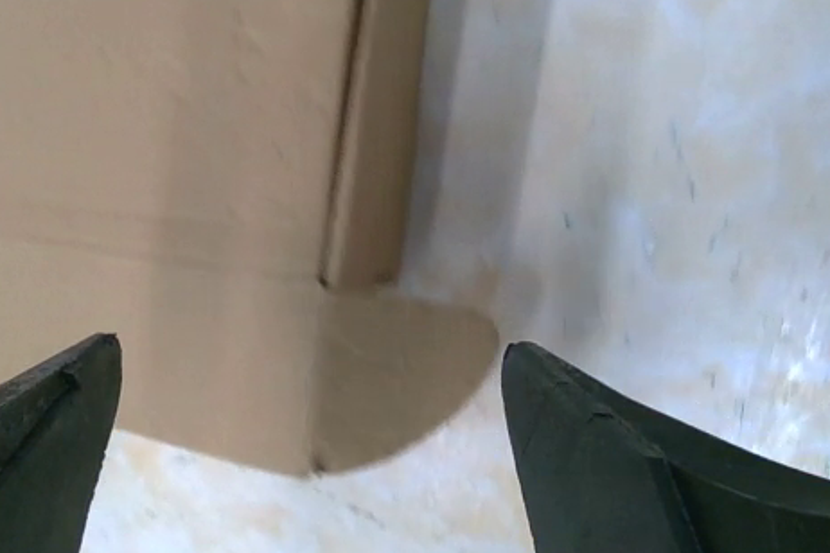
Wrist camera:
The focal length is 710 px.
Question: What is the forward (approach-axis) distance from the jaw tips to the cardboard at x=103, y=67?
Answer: 0.109 m

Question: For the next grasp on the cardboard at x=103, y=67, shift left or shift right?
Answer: Left

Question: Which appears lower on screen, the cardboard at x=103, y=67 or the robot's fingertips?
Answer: The robot's fingertips

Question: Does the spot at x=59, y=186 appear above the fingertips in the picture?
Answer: Yes

